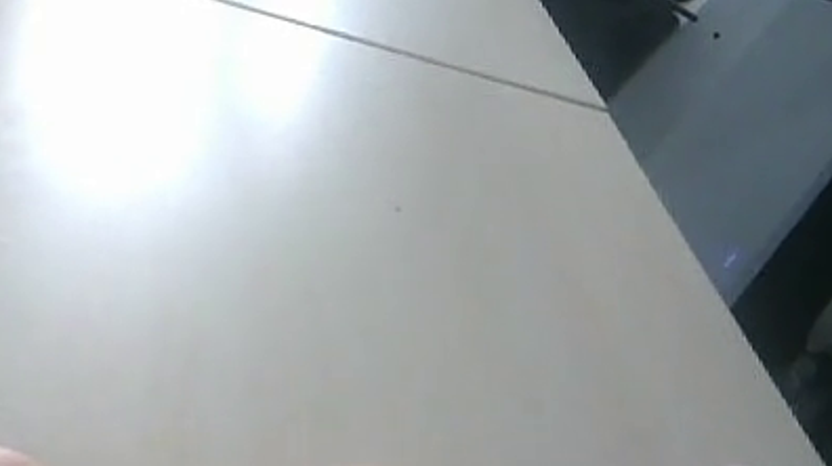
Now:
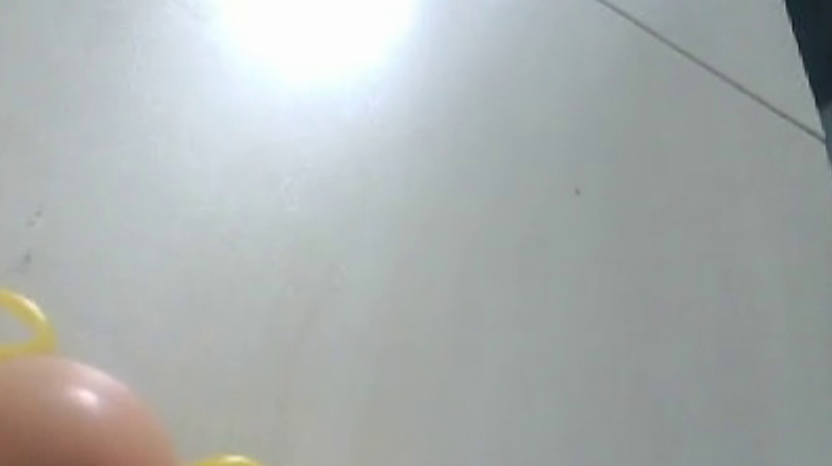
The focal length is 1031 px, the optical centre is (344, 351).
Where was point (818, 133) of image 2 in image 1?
[602, 107]
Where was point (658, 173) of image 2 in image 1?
[468, 176]
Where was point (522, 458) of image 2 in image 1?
[409, 445]
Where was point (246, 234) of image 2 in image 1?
[110, 322]
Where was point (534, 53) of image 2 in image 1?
[330, 104]
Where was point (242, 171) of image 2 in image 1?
[91, 270]
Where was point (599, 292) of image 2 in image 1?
[442, 289]
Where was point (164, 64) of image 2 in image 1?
out of view
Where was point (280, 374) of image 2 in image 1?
[172, 432]
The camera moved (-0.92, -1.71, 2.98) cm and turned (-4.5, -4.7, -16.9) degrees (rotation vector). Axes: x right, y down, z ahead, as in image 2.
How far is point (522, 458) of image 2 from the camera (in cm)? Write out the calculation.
Match in image 1: (409, 445)
Lens distortion: small
With the camera's turn undone = (409, 445) rotated by (4.5, 4.7, 16.9) degrees = (474, 393)
Parallax in y = 393 − 458 = -65 px
Pixels from centre = 393 − 351 = 42 px
Depth = (focal length × move down − pixels from centre × move ahead) / parallax = (1031 × (-1.71) − 42 × 2.98) / (-65) = (-1763.01 − 125.16) / (-65) = -1888.17 / (-65) = 29.0 cm
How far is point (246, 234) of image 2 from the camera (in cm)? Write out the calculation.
Match in image 1: (110, 322)
Lens distortion: small
With the camera's turn undone = (110, 322) rotated by (4.5, 4.7, 16.9) degrees = (225, 189)
Parallax in y = 189 − 234 = -45 px
Pixels from centre = 189 − 351 = -162 px
Depth = (focal length × move down − pixels from centre × move ahead) / parallax = (1031 × (-1.71) − (-162) × 2.98) / (-45) = (-1763.01 − (-482.76)) / (-45) = -1280.25 / (-45) = 28.4 cm
